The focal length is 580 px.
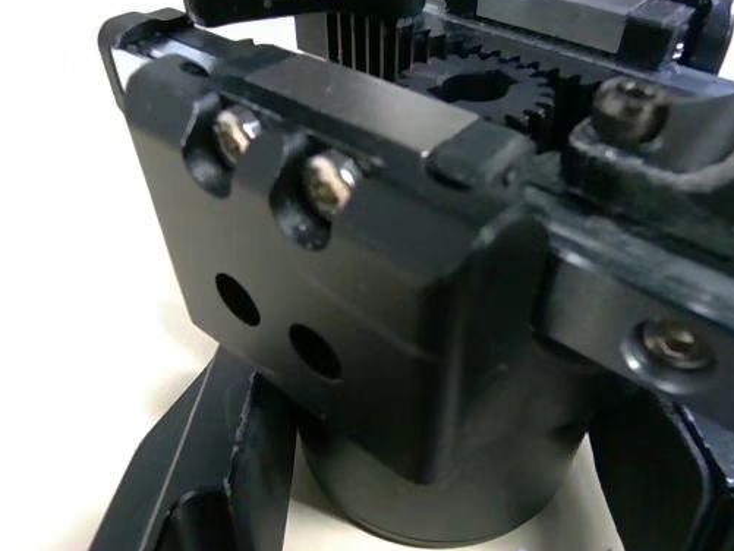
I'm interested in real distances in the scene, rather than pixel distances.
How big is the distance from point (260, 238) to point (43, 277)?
0.094m

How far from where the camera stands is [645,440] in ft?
0.225

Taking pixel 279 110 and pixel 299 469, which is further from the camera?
pixel 299 469

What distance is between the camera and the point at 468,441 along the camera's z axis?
0.189 feet

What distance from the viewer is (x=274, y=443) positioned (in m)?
0.072

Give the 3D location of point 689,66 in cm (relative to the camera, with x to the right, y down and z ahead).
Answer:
(3.9, -2.5, 6.7)

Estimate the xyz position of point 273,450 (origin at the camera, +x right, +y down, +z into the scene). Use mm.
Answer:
(-12, 22, 72)

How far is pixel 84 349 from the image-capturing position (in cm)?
11.2

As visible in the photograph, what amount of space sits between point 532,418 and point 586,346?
0.070 feet

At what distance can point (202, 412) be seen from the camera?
67mm

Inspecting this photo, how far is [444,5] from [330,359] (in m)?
0.048

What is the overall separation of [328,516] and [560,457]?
37mm

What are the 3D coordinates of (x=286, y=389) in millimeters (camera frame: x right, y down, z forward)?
(-9, 12, 63)

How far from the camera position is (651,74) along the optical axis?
0.062m

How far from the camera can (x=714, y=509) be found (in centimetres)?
5.8

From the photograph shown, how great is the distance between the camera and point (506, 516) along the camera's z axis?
0.271ft

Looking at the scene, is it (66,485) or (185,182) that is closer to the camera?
(185,182)

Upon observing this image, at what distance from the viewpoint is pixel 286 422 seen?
0.249ft

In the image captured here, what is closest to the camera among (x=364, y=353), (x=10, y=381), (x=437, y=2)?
(x=364, y=353)

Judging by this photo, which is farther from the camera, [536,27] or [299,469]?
[299,469]

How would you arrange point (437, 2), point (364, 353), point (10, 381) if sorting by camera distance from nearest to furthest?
point (364, 353), point (437, 2), point (10, 381)

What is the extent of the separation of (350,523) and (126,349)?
5.4 cm
